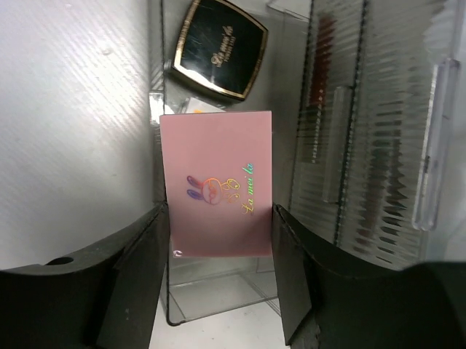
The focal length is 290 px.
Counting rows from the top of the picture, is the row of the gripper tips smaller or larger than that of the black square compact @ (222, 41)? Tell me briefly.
The row number is larger for the gripper tips.
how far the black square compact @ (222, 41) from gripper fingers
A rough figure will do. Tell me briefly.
The Euclidean distance from the gripper fingertips to the black square compact @ (222, 41) is 5 inches.
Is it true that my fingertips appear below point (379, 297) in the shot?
No.
